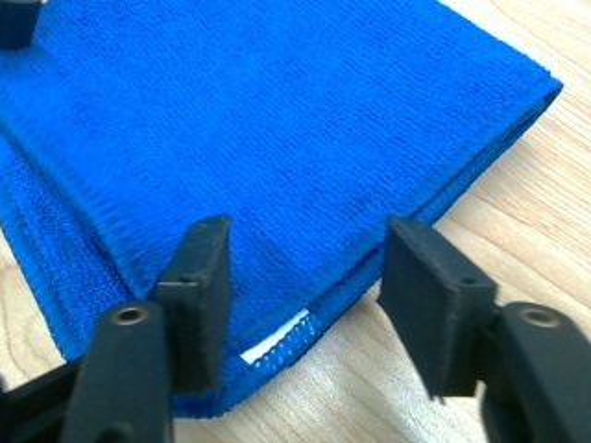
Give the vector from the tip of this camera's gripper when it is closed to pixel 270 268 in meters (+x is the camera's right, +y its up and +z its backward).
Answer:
(-0.009, -0.006, 0.011)

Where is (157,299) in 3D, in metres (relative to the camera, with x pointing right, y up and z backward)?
(-0.023, -0.013, -0.066)

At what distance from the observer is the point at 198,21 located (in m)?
0.143

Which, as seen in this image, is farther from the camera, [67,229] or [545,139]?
[545,139]

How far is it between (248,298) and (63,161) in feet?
0.201

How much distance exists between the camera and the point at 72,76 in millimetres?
123

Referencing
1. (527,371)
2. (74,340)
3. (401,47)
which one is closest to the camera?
(527,371)

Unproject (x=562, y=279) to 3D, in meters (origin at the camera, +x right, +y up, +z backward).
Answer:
(0.084, -0.018, -0.131)

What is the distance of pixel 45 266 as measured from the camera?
9.6 centimetres

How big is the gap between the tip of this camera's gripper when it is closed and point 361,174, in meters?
0.029

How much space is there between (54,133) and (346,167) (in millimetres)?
85

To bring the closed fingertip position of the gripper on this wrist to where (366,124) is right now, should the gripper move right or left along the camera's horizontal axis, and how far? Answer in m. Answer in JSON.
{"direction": "right", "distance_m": 0.020}

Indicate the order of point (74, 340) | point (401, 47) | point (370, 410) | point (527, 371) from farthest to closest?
point (401, 47) > point (370, 410) > point (74, 340) > point (527, 371)

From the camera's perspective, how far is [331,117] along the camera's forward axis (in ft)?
0.432

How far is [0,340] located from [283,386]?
82mm

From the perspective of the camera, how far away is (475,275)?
0.229 ft

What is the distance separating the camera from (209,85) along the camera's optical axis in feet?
0.442

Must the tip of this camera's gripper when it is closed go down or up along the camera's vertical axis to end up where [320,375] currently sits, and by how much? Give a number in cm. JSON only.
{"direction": "down", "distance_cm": 3.7}

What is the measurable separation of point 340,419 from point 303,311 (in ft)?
0.107

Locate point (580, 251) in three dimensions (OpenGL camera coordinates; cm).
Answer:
(9.3, -1.0, -13.5)

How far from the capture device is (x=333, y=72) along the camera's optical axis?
13.8 cm

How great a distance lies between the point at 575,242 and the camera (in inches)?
5.39

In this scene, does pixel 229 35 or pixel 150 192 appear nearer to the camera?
pixel 150 192

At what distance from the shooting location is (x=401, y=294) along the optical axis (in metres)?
0.085

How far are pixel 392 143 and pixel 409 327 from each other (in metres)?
0.063

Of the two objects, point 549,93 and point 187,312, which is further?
point 549,93
